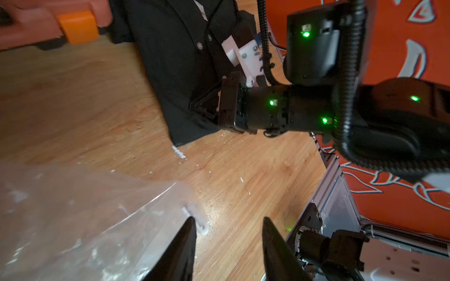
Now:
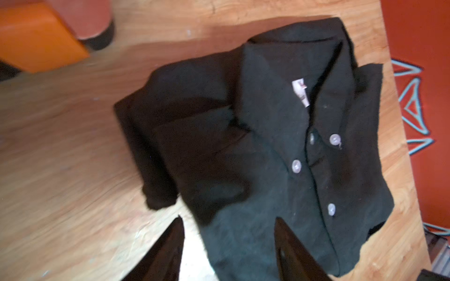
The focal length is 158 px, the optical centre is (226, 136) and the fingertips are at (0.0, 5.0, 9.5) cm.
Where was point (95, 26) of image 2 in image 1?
[105, 21]
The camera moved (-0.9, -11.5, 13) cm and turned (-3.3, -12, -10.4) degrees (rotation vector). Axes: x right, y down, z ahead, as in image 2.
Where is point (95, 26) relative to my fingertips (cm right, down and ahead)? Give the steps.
Match in image 1: (105, 21)
Lens distortion: small
With the camera's turn undone = (105, 21) rotated by (3.3, 12, 10.4) degrees = (167, 5)
Parallax in x = 167 - 95 = 72 px
Pixels from centre = 167 - 226 = -59 px
Depth = (focal length * move right - pixels from centre * move ahead) / parallax = (158 * (-0.9) - (-59) * 13) / 72 = (-142.2 - (-767)) / 72 = 624.8 / 72 = 8.7 cm
Right of the camera ≈ -7.3 cm
Down from the camera ≈ -5.7 cm
Offset = (right, down, depth) - fingertips = (-7.3, -5.7, 8.7) - (0.0, 5.0, 9.5) = (-7.3, -10.7, -0.8) cm
Between the fingers? no
